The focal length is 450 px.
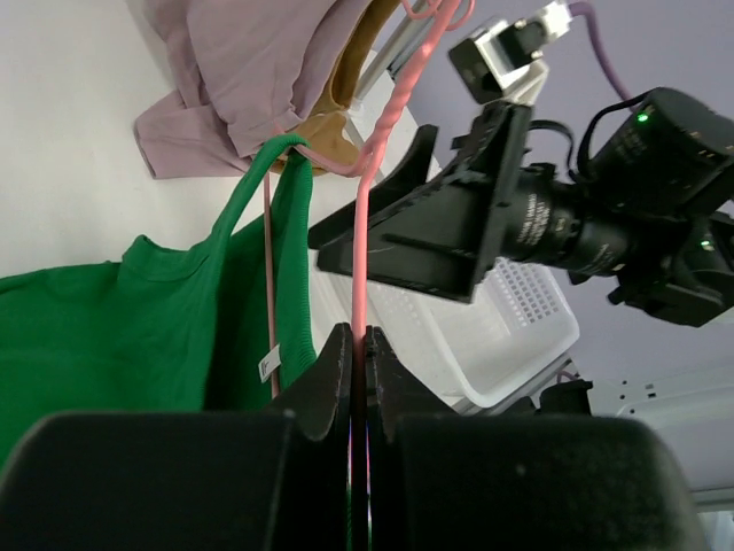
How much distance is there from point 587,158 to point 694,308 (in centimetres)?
11.7

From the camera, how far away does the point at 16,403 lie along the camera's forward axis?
1.064 ft

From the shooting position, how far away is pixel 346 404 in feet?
0.28

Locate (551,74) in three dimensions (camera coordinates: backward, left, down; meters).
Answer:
(-0.810, -0.333, -0.375)

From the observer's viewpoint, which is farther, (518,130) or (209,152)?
(209,152)

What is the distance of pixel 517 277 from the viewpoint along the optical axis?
2.468ft

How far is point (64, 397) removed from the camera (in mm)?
346

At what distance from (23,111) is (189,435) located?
1.722ft

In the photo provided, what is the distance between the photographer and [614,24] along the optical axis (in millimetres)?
732

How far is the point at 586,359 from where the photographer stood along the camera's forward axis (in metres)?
0.85

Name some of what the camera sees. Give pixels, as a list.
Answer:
- pink hanger (360, 253)

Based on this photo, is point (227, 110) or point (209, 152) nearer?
point (227, 110)

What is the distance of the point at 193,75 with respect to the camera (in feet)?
1.77

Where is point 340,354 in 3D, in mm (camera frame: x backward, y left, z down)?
(-114, 7, 19)

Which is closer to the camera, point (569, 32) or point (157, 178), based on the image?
point (157, 178)

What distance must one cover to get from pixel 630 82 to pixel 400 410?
0.85 metres

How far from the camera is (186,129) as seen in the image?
0.51 meters

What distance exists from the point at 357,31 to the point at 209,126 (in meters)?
0.21
